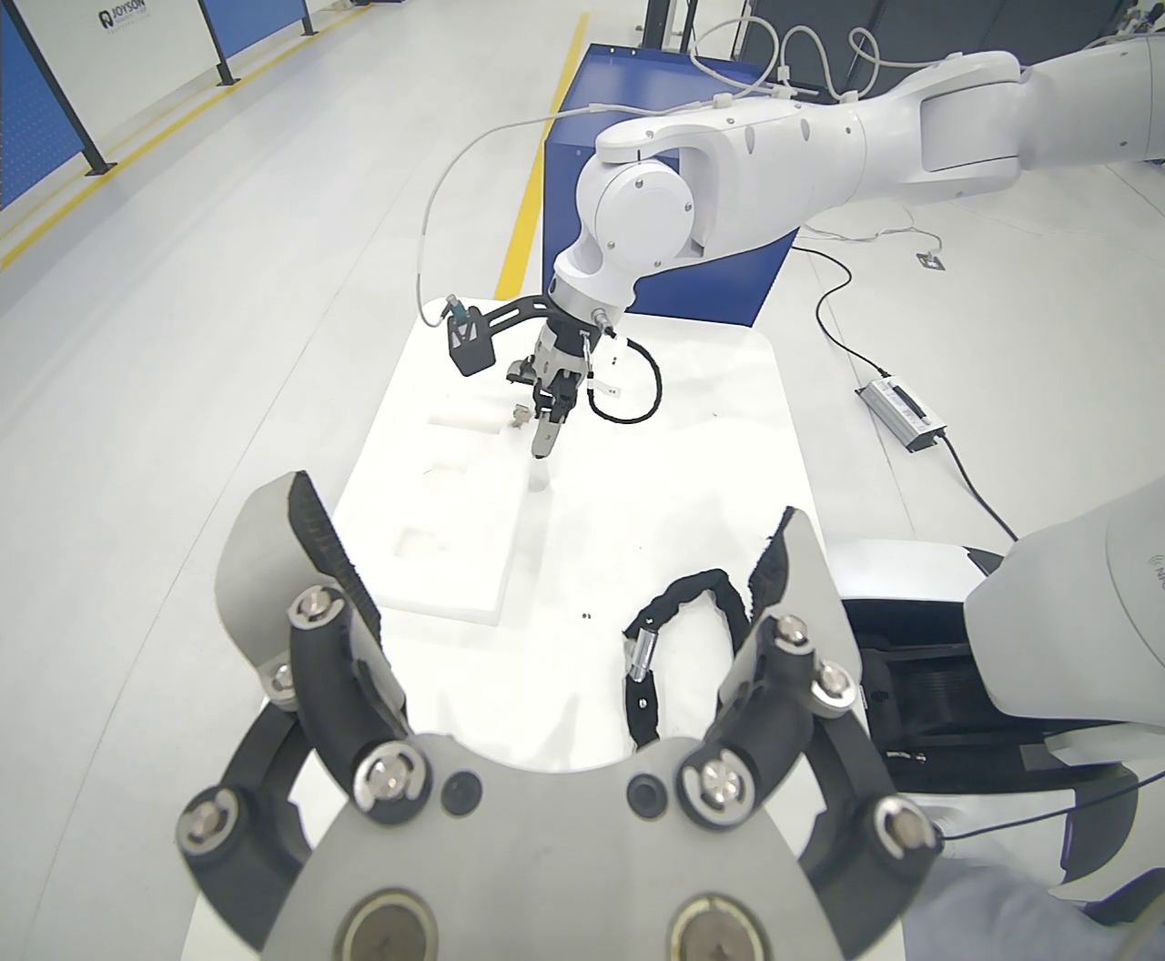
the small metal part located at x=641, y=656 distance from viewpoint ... 16.3 inches
